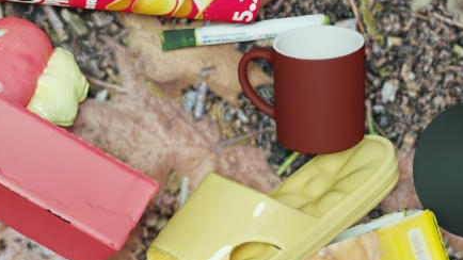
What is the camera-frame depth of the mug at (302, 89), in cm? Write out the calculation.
Edges: (308, 26), (307, 154)
True size across the view ≈ 10.4 cm
Size in pixels = √((308 - 307)² + (154 - 26)²) = 128 px
Focal length ≈ 980 px
Depth = focal length × true size / size in pixels = 980 × 10.4 / 128 = 79.6 cm
